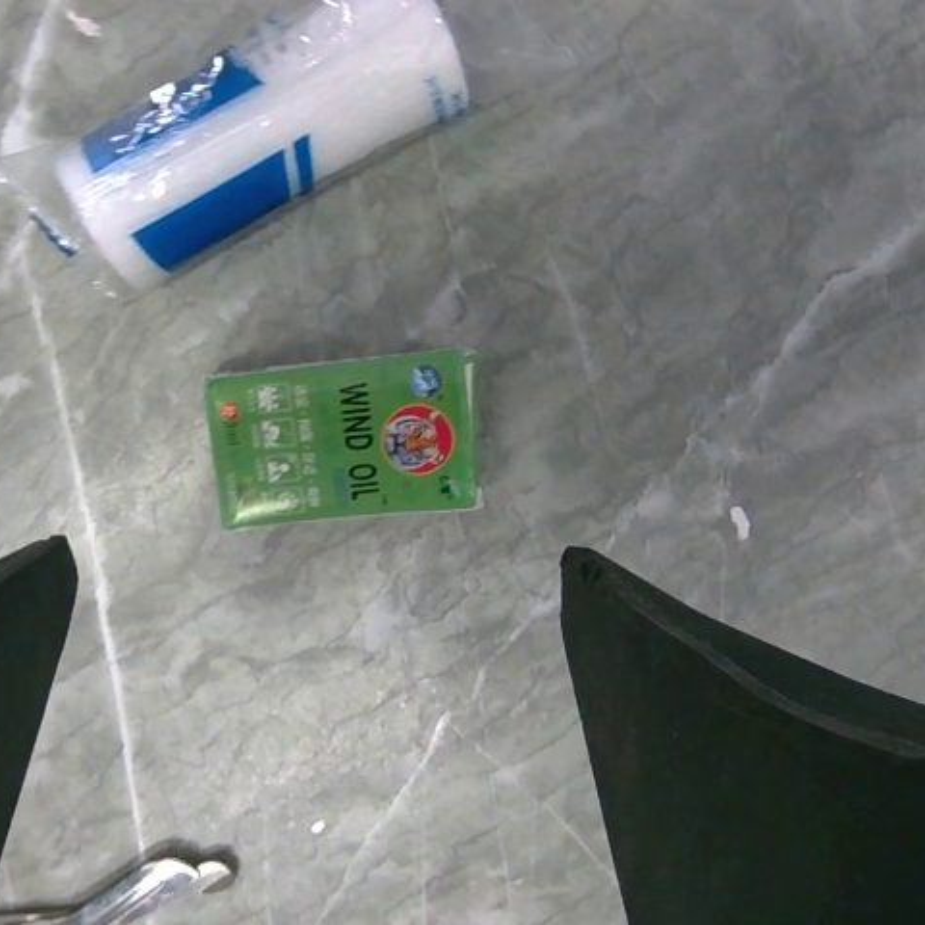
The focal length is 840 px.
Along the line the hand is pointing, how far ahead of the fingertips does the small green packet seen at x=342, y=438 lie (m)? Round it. 0.04 m
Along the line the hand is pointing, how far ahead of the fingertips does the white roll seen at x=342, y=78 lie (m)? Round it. 0.07 m
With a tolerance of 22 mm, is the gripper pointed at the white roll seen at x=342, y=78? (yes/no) no
